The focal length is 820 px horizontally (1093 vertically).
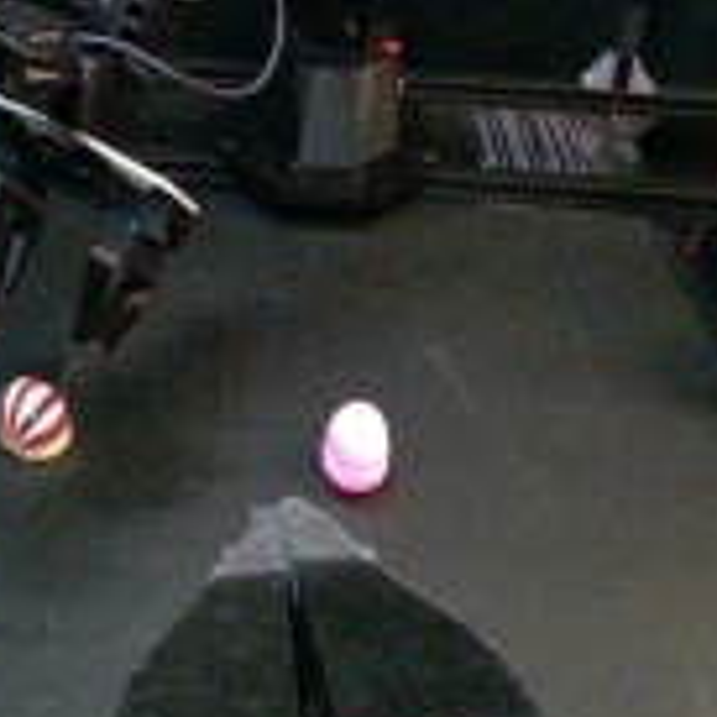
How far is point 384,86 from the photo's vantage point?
0.787m

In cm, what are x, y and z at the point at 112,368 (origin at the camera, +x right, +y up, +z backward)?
(-19.4, -0.6, -62.9)

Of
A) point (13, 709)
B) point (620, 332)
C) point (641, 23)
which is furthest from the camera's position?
point (641, 23)

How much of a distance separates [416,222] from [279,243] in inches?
5.23

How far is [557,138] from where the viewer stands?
937mm

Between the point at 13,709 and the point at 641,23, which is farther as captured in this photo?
the point at 641,23

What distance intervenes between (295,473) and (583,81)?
2.014 ft

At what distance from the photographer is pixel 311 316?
690mm

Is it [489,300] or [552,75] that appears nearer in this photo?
[489,300]

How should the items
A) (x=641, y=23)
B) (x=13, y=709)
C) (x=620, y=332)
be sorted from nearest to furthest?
(x=13, y=709), (x=620, y=332), (x=641, y=23)

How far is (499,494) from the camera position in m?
0.575

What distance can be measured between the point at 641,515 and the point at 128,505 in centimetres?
34.4

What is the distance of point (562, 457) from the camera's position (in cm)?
60.2

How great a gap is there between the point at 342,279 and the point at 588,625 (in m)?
0.316

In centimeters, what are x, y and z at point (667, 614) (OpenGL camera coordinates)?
(18.6, -11.7, -52.0)

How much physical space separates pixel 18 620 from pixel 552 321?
0.458m

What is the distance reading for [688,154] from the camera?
1.037 metres

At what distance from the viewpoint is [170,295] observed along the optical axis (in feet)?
2.287

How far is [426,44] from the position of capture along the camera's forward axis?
3.237 feet

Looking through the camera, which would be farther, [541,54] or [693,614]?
[541,54]

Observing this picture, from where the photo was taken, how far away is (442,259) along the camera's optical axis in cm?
75.9

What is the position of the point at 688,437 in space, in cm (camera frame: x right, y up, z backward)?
(23.8, -4.3, -62.9)

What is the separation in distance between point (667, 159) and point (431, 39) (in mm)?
308
